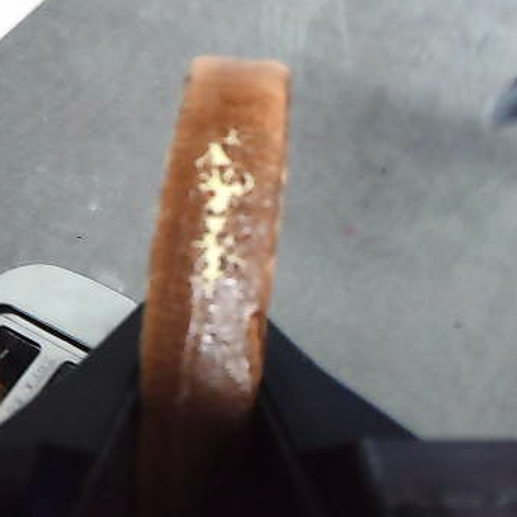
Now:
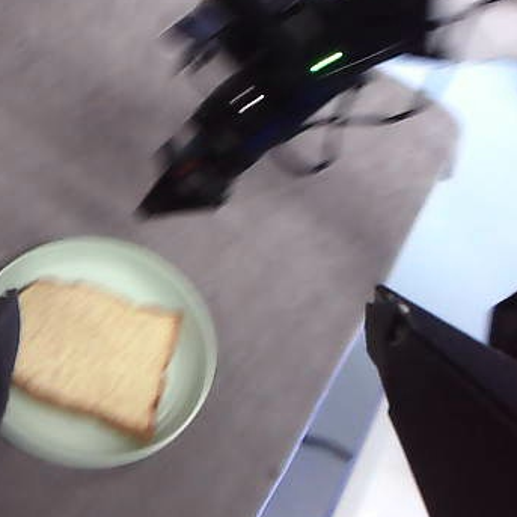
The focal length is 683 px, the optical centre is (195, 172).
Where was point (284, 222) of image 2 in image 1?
[513, 214]
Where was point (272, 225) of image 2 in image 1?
[501, 221]
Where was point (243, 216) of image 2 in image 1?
[466, 219]
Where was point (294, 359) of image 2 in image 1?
out of view
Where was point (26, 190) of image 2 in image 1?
hidden
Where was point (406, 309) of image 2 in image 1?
on the gripper
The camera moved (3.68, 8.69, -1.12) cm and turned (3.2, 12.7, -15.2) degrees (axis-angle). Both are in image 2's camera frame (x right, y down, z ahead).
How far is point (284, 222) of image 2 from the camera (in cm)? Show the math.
Match in image 1: (513, 214)
Lens distortion: small
With the camera's turn undone = (513, 214) rotated by (-3.2, -12.7, 15.2) degrees = (322, 306)
Disparity in y = 306 - 222 = 84 px
Pixels from centre = 306 - 172 = 134 px
Depth = (focal length * move down - pixels from centre * move ahead) / disparity = (683 * 8.69 - 134 * (-1.12)) / 84 = (5935.27 - (-150.08)) / 84 = 6085.35 / 84 = 72.4 cm
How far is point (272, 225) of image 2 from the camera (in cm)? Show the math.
Match in image 1: (501, 221)
Lens distortion: small
With the camera's turn undone = (501, 221) rotated by (-3.2, -12.7, 15.2) degrees = (310, 310)
Disparity in y = 310 - 225 = 85 px
Pixels from centre = 310 - 172 = 138 px
Depth = (focal length * move down - pixels from centre * move ahead) / disparity = (683 * 8.69 - 138 * (-1.12)) / 85 = (5935.27 - (-154.56)) / 85 = 6089.83 / 85 = 71.6 cm
